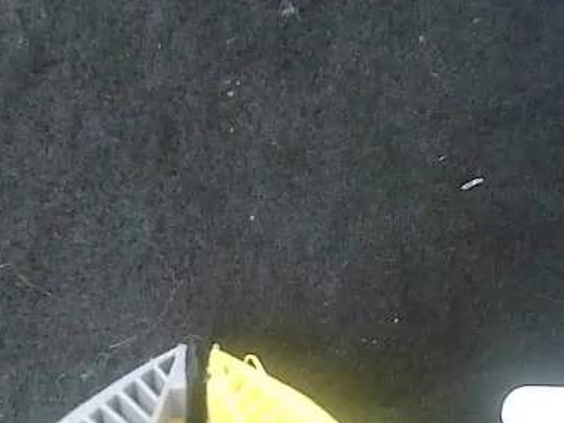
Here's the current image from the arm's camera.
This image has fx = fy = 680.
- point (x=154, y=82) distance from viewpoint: 14.4 cm
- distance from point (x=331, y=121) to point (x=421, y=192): 2.4 cm
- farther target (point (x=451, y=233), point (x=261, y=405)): point (x=451, y=233)
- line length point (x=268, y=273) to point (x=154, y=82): 4.7 cm
